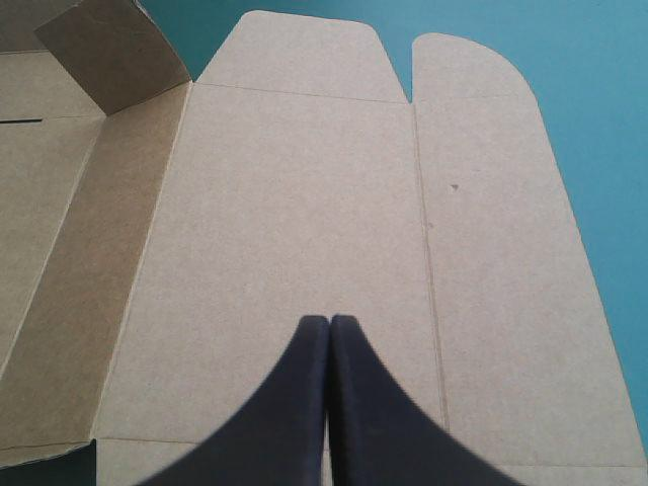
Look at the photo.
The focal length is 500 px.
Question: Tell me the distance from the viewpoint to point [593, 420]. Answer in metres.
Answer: 0.27 metres.

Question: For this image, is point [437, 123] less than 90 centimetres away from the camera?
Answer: Yes.

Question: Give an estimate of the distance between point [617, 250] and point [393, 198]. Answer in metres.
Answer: 0.14 metres.

